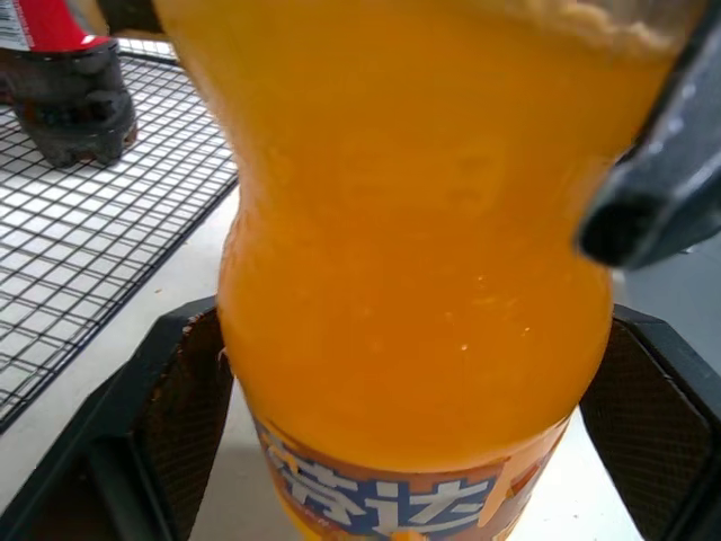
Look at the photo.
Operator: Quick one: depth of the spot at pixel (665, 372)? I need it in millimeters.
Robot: 64 mm
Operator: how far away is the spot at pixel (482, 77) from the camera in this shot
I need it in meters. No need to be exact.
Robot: 0.04 m
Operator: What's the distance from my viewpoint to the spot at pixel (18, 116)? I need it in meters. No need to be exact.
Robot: 0.23 m
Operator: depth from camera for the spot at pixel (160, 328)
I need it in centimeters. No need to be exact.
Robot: 7 cm
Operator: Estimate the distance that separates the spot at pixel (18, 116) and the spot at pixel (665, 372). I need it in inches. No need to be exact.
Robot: 12 in
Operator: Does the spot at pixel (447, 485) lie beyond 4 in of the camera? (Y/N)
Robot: N
